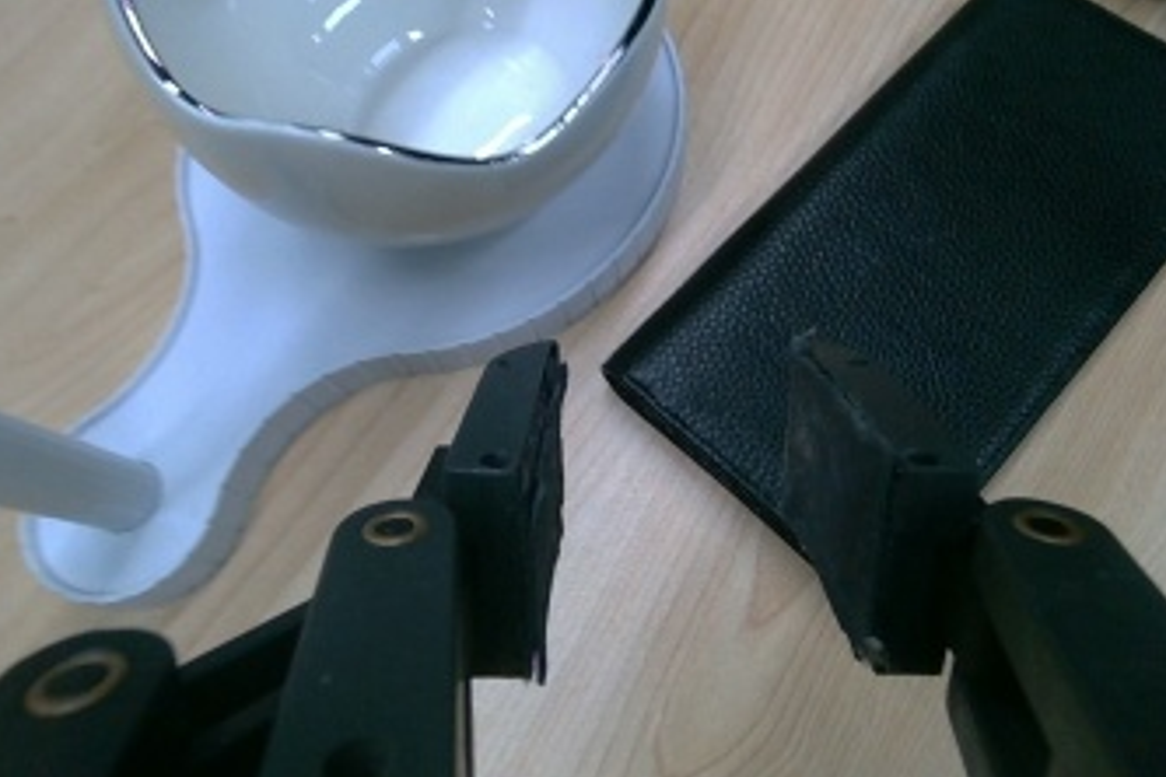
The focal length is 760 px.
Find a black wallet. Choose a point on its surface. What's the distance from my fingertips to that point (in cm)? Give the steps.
Where the fingertips would meet: at (664, 411), depth ≈ 11.4 cm
Black wallet: at (961, 243), depth ≈ 20.8 cm
Ahead = object depth - fingertip depth = 20.8 - 11.4 = 9.4 cm
Right of the fingertips ≈ 9.0 cm
Down from the fingertips ≈ -4.0 cm
Straight-line distance = sqrt(ahead^2 + right^2 + down^2) = sqrt(9.4^2 + 9.0^2 + (-4.0)^2) = 13.6 cm
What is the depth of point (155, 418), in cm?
21.9
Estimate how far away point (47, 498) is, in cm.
17.9
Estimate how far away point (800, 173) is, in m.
0.22
